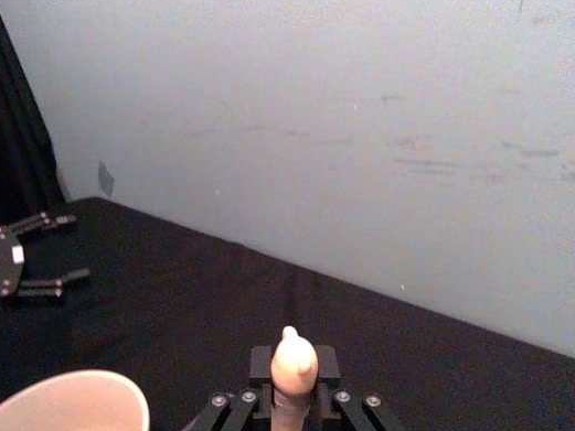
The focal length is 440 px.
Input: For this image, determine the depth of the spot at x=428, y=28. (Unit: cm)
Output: approx. 35.9 cm
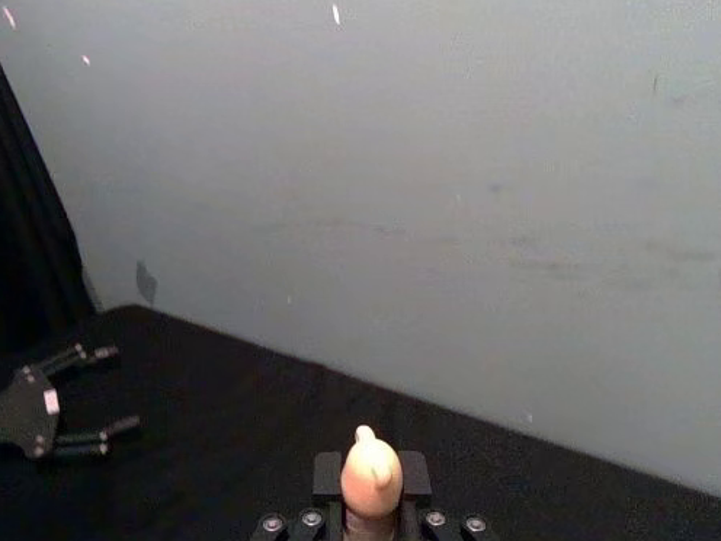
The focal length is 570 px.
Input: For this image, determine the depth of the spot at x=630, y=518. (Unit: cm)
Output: approx. 40.1 cm
